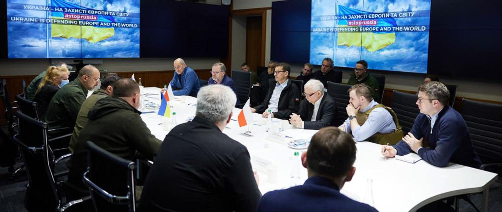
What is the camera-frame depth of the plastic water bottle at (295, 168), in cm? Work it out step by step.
Opposite edges: (296, 151), (294, 185)
Actual size across the line of sight ≈ 20.6 cm
Size in the image = sqrt((296 - 294)^2 + (185 - 151)^2) = 34 px
Focal length ≈ 430 px
Depth = focal length * actual size / size in the image = 430 * 20.6 / 34 = 260.5 cm
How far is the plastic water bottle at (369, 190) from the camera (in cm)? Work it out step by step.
Opposite edges: (368, 177), (371, 206)
Actual size across the line of sight ≈ 13.9 cm
Size in the image = sqrt((371 - 368)^2 + (206 - 177)^2) = 29 px
Depth = focal length * actual size / size in the image = 430 * 13.9 / 29 = 206.1 cm
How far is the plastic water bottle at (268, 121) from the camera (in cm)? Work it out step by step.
Opposite edges: (270, 109), (268, 132)
Actual size across the line of sight ≈ 19.8 cm
Size in the image = sqrt((270 - 268)^2 + (132 - 109)^2) = 23 px
Depth = focal length * actual size / size in the image = 430 * 19.8 / 23 = 370.2 cm
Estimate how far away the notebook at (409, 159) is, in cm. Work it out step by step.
Opposite edges: (397, 155), (419, 160)
Actual size across the line of sight ≈ 16.2 cm
Size in the image = sqrt((419 - 397)^2 + (160 - 155)^2) = 23 px
Depth = focal length * actual size / size in the image = 430 * 16.2 / 23 = 302.9 cm
